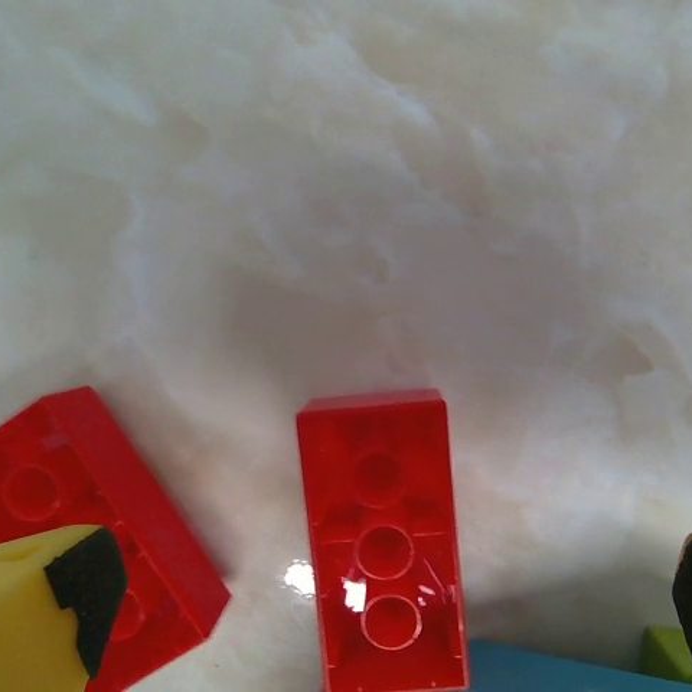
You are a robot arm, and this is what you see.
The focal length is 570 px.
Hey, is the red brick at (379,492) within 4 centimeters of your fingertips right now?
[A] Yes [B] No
A
